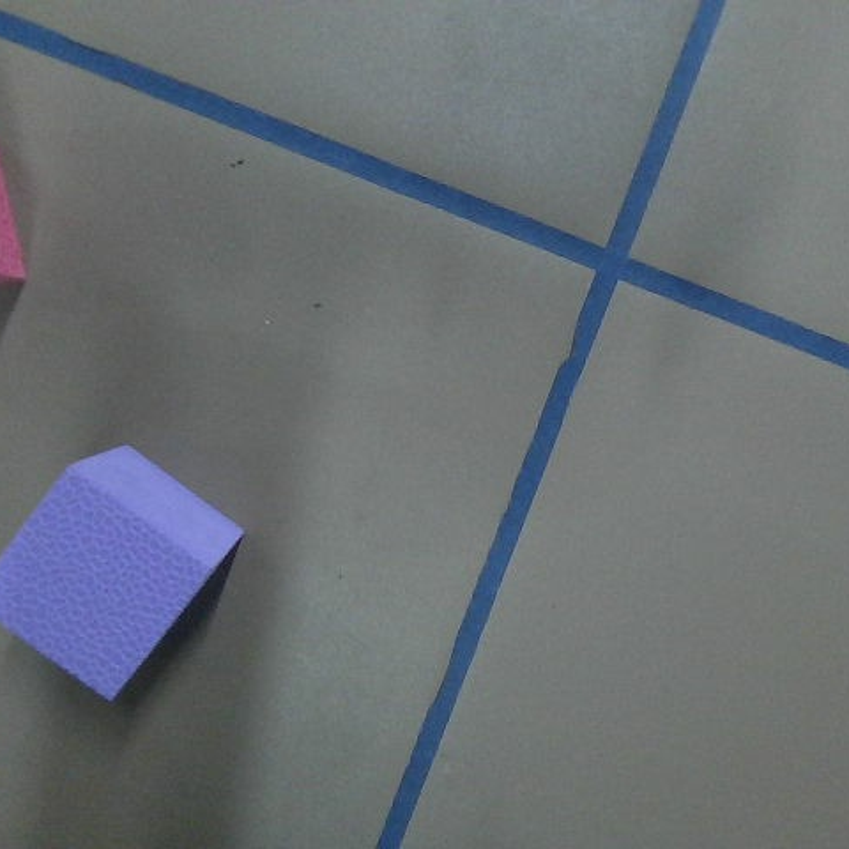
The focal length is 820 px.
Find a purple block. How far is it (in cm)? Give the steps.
Position in the image: (117, 549)
Edges: (42, 652), (173, 477)
Span in the image = √((173 - 42)² + (652 - 477)²) = 219 px
Actual span ≈ 7.9 cm
Depth = focal length × actual span / span in the image = 820 × 7.9 / 219 = 29.6 cm
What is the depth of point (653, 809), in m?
0.364
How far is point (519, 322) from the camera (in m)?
0.341
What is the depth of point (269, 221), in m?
0.331
